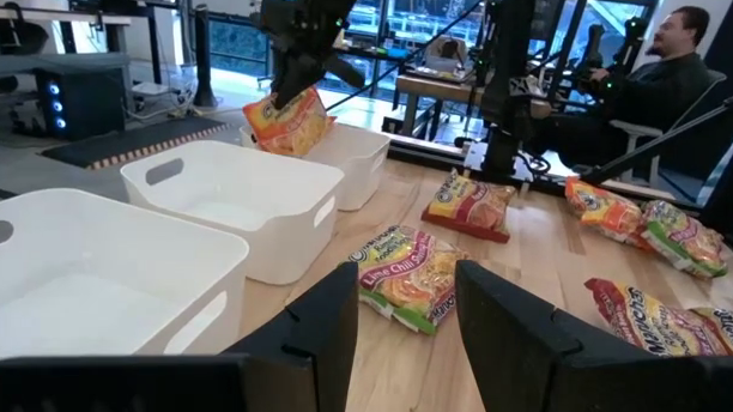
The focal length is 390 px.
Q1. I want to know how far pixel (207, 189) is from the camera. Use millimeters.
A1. 488 millimeters.

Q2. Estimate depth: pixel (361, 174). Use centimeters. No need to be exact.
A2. 51 centimeters.

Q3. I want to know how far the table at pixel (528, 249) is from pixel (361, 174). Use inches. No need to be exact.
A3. 9 inches.

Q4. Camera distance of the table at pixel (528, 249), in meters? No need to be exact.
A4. 0.50 meters.

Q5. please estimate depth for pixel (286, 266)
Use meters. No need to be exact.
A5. 0.36 meters.

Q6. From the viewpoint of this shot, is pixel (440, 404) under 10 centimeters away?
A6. No.

